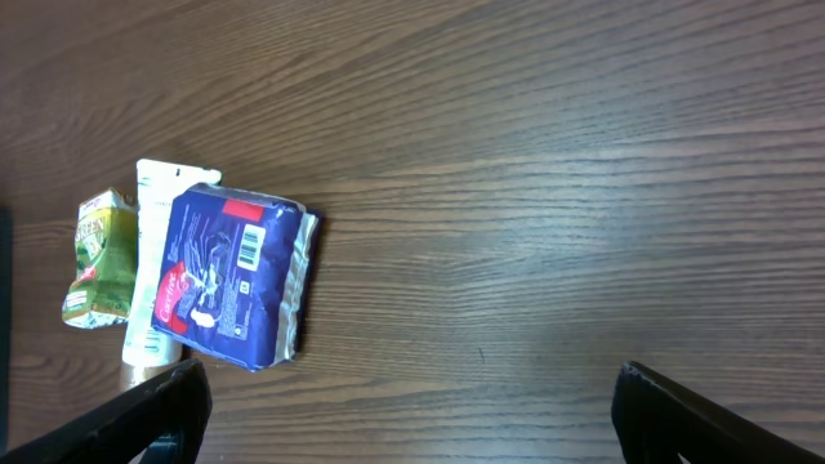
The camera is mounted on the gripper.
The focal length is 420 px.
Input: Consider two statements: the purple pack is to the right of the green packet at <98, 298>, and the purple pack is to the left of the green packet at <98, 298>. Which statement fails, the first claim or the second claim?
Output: the second claim
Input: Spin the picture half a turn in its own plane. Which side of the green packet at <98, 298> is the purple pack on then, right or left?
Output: left
